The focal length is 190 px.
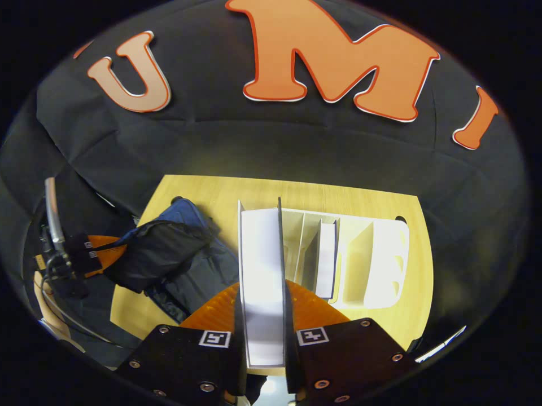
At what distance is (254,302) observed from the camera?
0.11 meters

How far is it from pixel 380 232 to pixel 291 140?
1.072 ft

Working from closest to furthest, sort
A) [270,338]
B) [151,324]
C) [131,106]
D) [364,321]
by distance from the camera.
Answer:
[364,321], [270,338], [131,106], [151,324]

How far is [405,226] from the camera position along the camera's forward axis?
34.6 centimetres

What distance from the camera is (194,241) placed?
347 millimetres

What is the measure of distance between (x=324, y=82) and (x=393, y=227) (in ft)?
1.24

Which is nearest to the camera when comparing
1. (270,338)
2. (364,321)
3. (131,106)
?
(364,321)

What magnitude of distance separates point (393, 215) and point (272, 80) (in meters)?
0.61

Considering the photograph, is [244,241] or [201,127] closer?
[244,241]

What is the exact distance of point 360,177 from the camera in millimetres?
542

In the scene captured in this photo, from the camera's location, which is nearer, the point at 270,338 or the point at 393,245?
the point at 270,338

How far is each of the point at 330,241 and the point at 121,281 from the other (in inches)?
18.21

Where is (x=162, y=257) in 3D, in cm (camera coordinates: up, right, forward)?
(-13.0, -22.7, 31.8)

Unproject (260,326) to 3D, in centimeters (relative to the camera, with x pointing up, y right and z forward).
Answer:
(-9.8, -0.5, 10.0)

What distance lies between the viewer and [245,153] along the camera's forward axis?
1.680 ft

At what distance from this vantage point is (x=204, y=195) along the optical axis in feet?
2.07

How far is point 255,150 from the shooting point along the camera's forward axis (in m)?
0.49

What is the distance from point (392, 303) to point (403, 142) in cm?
43.6

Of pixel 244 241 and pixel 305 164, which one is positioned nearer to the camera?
pixel 244 241

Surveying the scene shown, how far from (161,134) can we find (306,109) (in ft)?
1.28

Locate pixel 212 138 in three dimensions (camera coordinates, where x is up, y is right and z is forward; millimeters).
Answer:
(202, -158, 451)

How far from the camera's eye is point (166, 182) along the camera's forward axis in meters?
0.68

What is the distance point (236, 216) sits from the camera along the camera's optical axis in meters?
0.58
